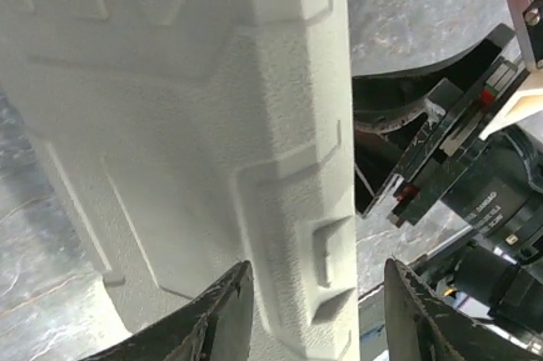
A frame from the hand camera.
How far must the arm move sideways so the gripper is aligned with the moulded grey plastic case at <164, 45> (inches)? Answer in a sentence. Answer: The off-center distance of the moulded grey plastic case at <164, 45> from the gripper centerline is 1.5 in to the left.
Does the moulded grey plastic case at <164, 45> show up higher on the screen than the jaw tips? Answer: Yes.
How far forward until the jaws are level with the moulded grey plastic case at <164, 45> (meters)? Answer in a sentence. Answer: Depth-wise, along the approach, the moulded grey plastic case at <164, 45> lies in front of the fingers by 0.030 m.
